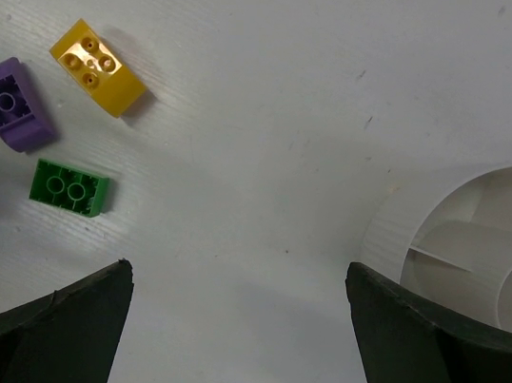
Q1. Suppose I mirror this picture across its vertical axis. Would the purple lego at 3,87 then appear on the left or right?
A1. right

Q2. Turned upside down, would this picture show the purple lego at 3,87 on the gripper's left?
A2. no

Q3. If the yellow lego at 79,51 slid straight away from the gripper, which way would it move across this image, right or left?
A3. left

